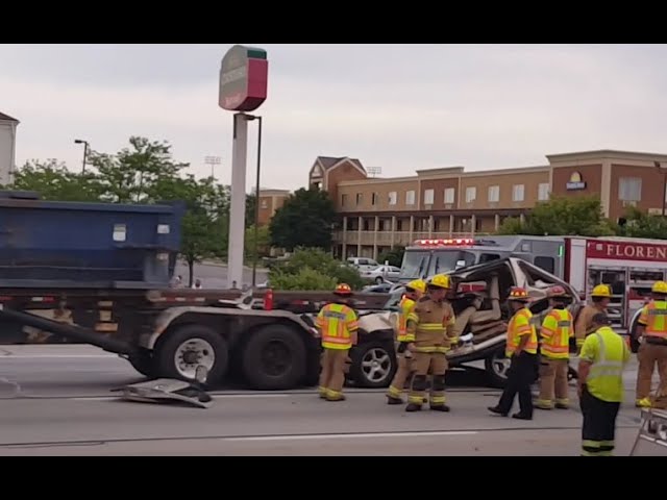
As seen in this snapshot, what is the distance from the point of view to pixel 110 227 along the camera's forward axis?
41.7 feet

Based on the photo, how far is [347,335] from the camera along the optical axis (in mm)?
12742

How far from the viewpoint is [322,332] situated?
1294cm

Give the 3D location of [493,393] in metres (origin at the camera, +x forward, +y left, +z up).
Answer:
(14.07, -2.31, -2.07)

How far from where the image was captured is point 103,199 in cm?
3512

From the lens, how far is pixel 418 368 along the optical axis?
12.0 metres

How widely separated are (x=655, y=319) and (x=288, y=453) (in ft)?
18.7

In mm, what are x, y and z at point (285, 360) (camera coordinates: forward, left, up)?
(13461, 671, -1536)

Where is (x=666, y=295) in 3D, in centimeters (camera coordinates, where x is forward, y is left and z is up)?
(1272, -436, -59)

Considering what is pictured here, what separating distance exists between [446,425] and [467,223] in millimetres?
57866

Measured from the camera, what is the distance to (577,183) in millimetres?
58250

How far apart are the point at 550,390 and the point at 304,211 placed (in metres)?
67.3

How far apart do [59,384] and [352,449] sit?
558cm

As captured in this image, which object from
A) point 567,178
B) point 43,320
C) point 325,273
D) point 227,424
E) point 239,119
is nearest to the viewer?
point 227,424

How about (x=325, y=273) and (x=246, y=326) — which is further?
(x=325, y=273)

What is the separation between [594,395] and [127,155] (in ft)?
95.6

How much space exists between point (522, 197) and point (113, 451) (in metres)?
56.3

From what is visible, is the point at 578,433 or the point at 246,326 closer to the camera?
the point at 578,433

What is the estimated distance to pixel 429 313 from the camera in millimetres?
12055

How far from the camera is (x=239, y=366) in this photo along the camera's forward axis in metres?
13.3

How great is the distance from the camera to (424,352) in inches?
474

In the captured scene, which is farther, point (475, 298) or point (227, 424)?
point (475, 298)

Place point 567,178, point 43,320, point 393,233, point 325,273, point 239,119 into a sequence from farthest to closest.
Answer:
point 393,233 > point 567,178 > point 325,273 > point 239,119 > point 43,320
